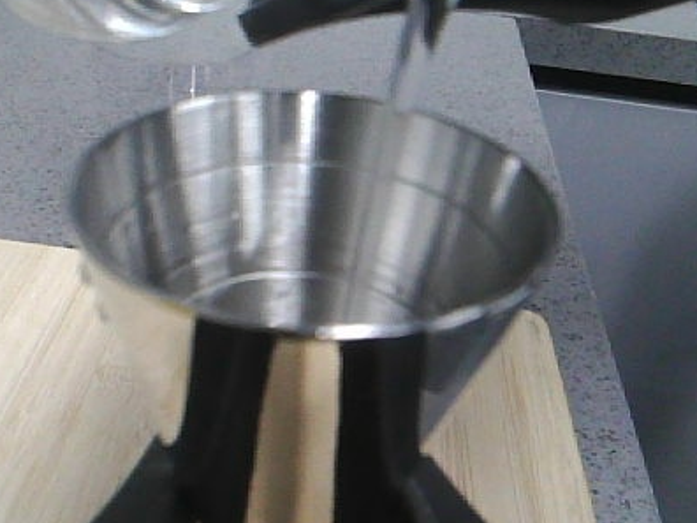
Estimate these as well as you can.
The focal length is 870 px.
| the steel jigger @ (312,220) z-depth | 109 mm |
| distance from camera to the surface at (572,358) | 358 mm |
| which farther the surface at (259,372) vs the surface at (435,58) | the surface at (435,58) |
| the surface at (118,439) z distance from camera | 266 mm |
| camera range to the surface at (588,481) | 303 mm |
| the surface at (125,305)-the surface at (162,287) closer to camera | the surface at (125,305) |
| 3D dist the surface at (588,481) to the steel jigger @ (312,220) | 226 mm |
